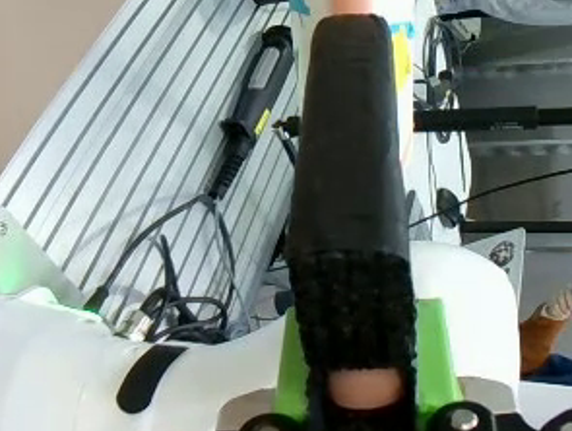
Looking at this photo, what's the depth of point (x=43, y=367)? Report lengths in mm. 432 mm
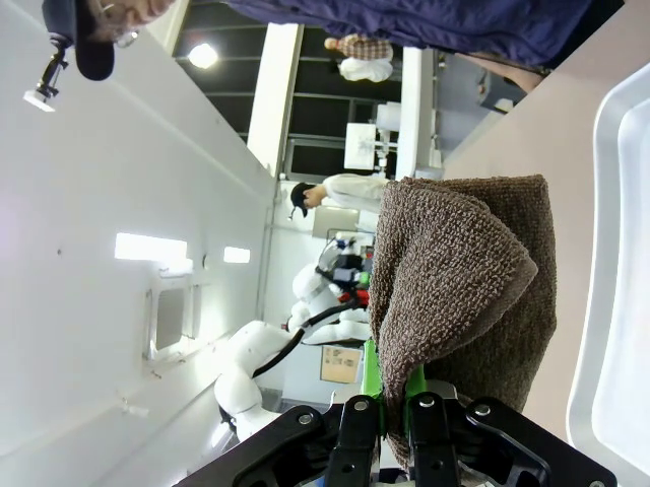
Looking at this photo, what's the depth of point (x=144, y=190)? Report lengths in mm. 2457 mm
